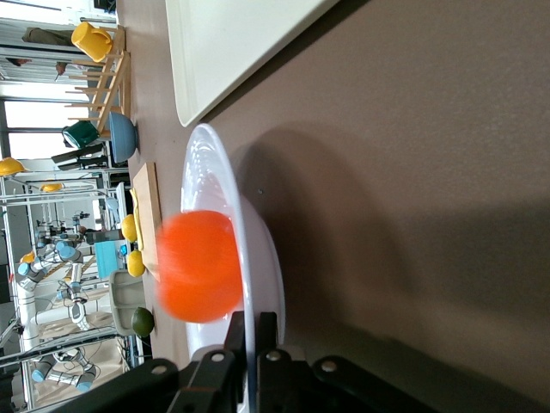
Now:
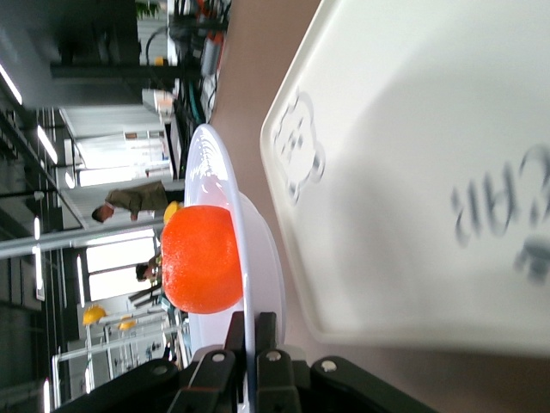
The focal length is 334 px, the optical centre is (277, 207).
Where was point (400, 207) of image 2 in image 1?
out of view
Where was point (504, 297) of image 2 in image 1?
out of view
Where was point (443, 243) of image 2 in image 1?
out of view
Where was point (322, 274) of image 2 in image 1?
[194, 56]
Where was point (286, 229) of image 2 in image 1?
[172, 13]
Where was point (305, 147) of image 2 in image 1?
out of view
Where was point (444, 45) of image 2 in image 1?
out of view
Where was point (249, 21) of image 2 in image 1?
out of view
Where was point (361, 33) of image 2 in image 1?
out of view
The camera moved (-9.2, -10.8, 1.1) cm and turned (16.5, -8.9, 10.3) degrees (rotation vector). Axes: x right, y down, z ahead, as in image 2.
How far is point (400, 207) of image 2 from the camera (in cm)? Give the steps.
In image 1: out of view, so can't triangulate
Depth ≈ 23.3 cm
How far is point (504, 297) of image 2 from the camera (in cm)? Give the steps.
In image 1: out of view, so can't triangulate
Depth ≈ 17.1 cm
